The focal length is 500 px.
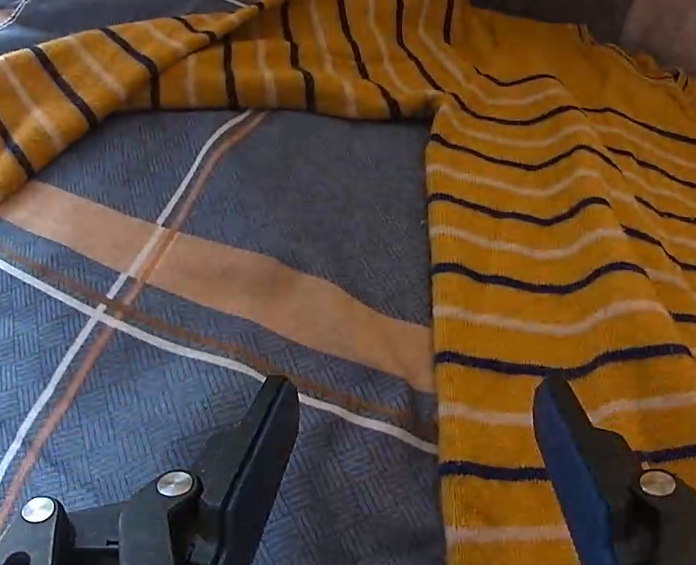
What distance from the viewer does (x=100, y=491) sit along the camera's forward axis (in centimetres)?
12.9

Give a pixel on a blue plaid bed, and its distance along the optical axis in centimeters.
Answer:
(176, 277), 18.1 centimeters

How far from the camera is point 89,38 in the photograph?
0.745 feet

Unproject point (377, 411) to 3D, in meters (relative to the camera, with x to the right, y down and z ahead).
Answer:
(0.009, 0.043, 0.162)

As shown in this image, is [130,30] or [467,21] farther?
[467,21]

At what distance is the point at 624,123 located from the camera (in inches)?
11.24

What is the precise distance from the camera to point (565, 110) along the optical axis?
0.841 ft

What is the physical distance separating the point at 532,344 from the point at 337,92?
16.4 centimetres

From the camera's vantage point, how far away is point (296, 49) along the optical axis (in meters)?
0.272

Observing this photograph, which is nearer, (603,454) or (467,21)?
(603,454)

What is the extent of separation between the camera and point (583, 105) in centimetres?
29.6

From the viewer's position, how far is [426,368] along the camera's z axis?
0.576ft

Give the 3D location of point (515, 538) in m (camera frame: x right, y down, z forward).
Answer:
(0.049, 0.080, 0.132)

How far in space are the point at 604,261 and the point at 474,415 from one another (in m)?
0.089

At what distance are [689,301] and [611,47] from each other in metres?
0.261

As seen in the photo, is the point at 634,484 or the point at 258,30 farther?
the point at 258,30

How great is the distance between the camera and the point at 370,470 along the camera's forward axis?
0.491 feet

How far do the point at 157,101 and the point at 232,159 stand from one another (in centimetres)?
6.1
